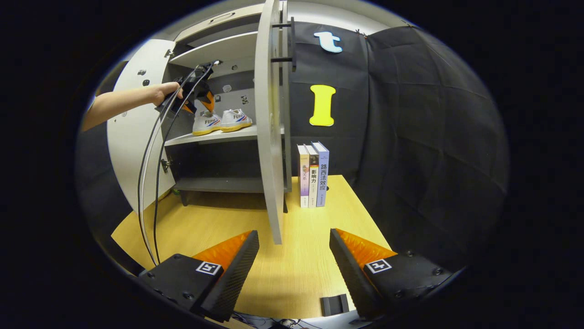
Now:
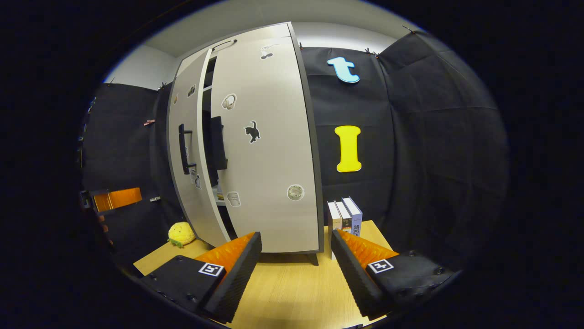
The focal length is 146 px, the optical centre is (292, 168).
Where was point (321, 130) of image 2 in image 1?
[297, 86]
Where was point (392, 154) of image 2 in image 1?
[365, 117]
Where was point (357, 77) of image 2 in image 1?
[340, 49]
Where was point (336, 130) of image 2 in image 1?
[312, 87]
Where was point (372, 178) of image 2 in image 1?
[343, 135]
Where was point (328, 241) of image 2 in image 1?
[298, 189]
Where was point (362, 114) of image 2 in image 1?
[339, 78]
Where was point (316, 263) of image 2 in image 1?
[286, 210]
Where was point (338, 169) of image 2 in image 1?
[311, 122]
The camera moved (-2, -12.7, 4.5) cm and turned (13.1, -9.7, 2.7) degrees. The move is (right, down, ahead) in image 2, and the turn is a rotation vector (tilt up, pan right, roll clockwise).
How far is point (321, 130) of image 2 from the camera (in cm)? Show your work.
Match in image 1: (297, 86)
Lens distortion: too large to triangulate
Depth by eye ≈ 76.0 cm
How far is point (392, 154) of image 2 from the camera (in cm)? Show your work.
Match in image 1: (365, 117)
Lens distortion: too large to triangulate
Depth by eye ≈ 79.9 cm
